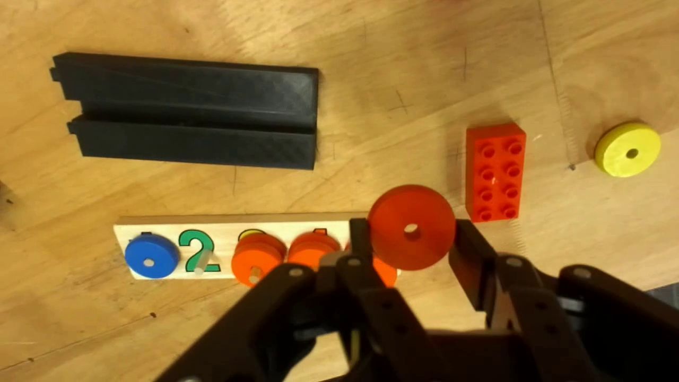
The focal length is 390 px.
Prompt: Would pushing the blue disc at (151, 252) away from the orange disc at (411, 216) send it rightward in this image?
Response: No.

Prompt: Counting objects from the left edge of the photo, would the red-orange disc at (312, 245) be counted before the blue disc at (151, 252)?
Response: No.

Prompt: Assuming they are the same real size, which would fill less of this camera's frame, the orange disc at (411, 216) or the blue disc at (151, 252)?
Response: The blue disc.

Prompt: Rebuilding this photo as paper cutout layers, should the red-orange disc at (312, 245) be placed behind the orange disc at (411, 216)?
Response: Yes.

